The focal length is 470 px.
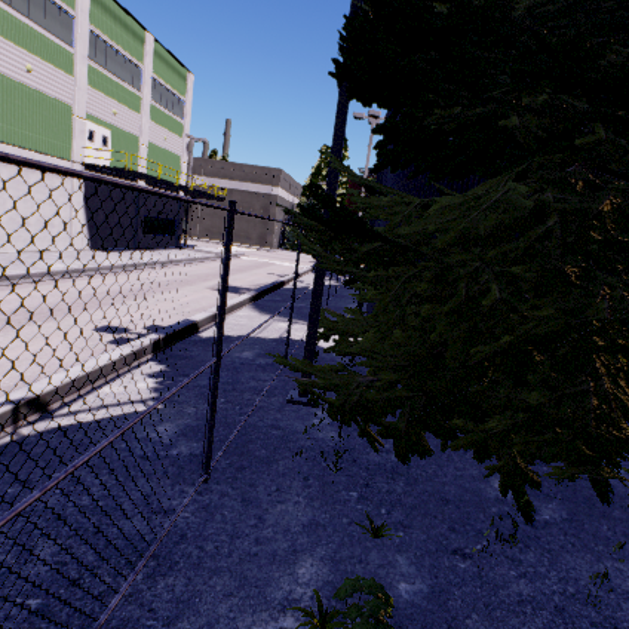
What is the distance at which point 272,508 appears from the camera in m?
5.08

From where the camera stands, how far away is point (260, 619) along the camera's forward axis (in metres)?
3.58

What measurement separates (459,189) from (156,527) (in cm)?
1156

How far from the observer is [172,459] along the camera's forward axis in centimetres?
586

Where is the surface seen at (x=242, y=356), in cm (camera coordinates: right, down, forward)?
(-166, 100, 1098)

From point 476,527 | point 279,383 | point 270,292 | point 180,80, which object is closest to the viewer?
point 476,527

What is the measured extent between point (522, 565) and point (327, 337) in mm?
4958

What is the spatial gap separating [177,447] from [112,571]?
7.67 feet

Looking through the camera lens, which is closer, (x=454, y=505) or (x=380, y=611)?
(x=380, y=611)

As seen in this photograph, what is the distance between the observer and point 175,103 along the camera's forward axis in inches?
1616

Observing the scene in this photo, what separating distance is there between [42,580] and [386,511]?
11.1ft

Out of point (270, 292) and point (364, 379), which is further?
point (270, 292)

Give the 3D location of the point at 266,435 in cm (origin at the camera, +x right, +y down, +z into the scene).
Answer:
(-70, 179, 689)

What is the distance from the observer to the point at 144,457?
580 cm

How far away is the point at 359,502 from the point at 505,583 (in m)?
1.71

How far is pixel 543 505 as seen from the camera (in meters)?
5.90

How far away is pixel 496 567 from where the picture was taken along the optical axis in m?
4.55

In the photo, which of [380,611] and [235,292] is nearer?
[380,611]

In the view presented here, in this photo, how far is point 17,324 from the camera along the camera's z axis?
11.5m

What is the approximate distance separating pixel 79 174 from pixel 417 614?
4.02 meters

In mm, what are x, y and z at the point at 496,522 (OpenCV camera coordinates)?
(2106, 2424, 5348)

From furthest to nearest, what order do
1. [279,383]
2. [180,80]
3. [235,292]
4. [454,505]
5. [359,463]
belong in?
[180,80], [235,292], [279,383], [359,463], [454,505]

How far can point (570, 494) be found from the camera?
6.27m
